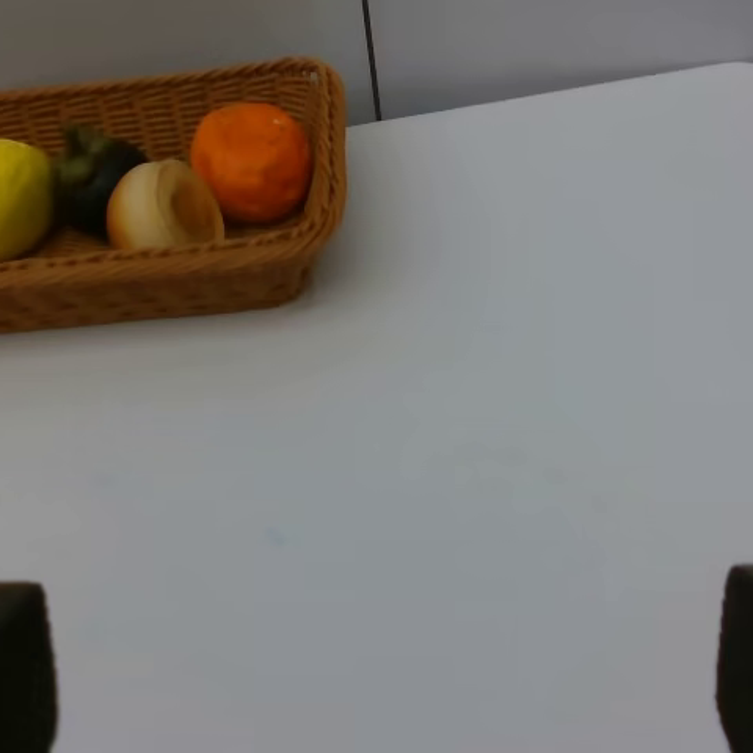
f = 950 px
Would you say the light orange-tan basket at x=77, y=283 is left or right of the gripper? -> Left.
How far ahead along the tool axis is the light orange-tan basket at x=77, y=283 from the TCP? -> 15.1 inches.
